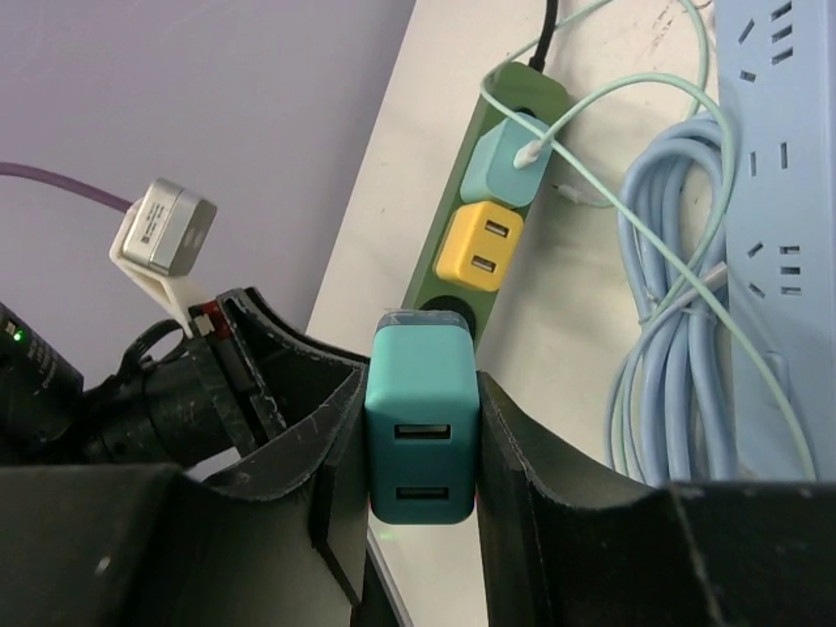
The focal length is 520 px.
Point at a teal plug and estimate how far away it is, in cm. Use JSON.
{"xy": [422, 391], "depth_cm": 11.3}
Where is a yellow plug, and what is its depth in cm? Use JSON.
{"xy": [483, 231], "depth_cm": 25.2}
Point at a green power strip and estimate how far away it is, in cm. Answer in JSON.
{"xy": [520, 88], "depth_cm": 26.1}
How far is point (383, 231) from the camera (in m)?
0.486
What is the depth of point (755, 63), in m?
0.159
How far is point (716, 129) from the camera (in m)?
0.216
